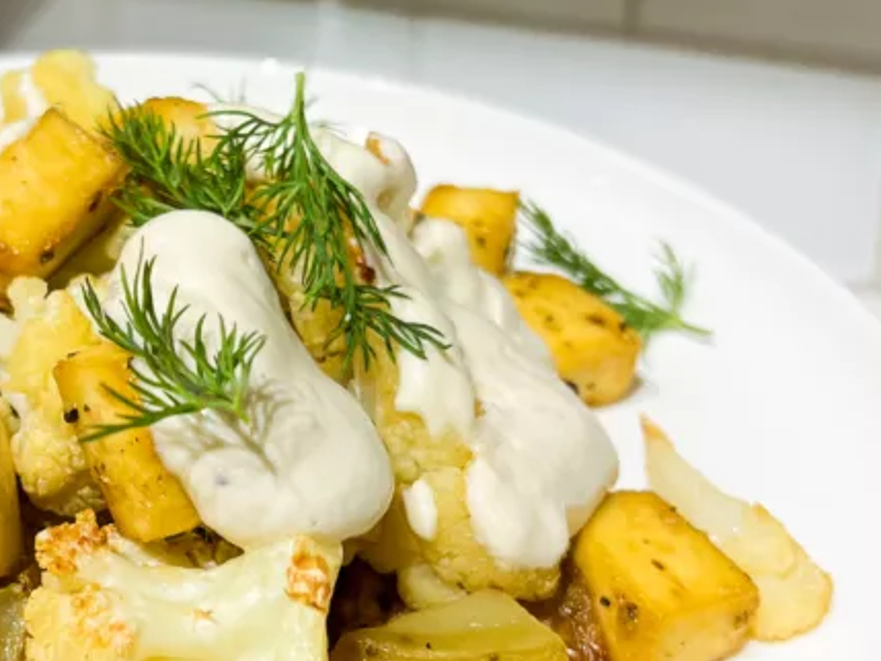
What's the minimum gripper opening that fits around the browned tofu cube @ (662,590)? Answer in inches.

1.1

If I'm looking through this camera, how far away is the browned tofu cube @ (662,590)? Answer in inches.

11.1

